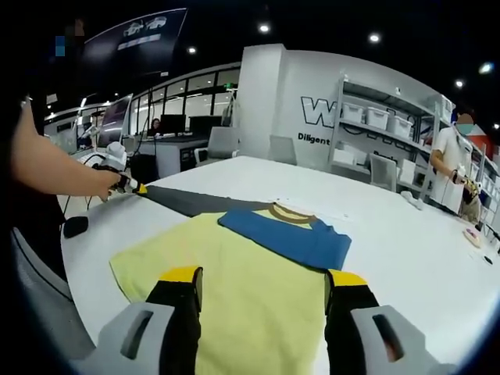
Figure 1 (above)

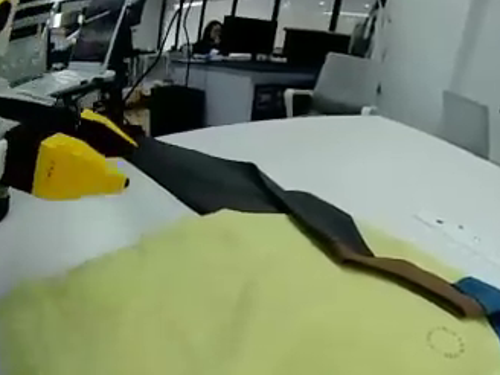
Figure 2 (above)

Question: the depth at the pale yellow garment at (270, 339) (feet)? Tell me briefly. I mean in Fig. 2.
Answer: 0.7 ft, roughly.

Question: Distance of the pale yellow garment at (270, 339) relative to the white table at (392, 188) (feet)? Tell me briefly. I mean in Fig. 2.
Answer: Just about 1.1 ft.

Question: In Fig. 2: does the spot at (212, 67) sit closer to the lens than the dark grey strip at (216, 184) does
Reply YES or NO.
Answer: NO

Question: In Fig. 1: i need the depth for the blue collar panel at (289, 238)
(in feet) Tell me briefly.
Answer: 1.1 ft or so.

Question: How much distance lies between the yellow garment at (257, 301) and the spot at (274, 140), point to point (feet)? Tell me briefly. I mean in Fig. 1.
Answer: My estimate is 6.4 ft.

